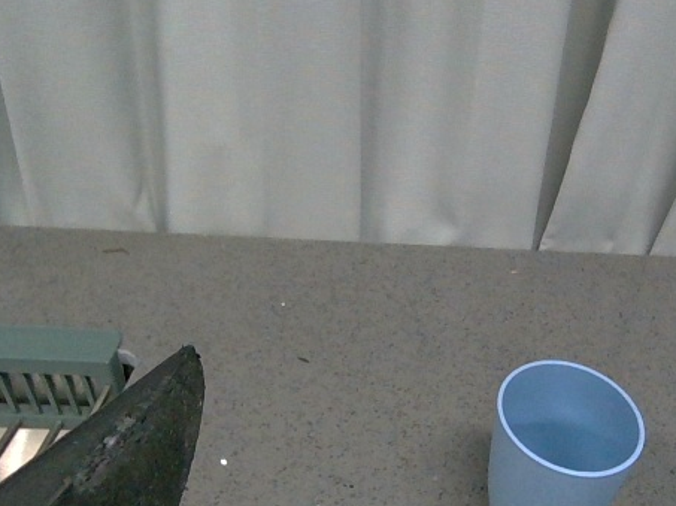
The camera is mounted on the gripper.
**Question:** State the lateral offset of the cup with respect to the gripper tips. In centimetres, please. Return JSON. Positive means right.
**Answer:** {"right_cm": 10.0}

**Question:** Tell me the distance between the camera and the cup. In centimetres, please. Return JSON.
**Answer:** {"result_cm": 36.7}

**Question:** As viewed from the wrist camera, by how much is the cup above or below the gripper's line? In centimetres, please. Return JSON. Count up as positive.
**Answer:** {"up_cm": -20.8}

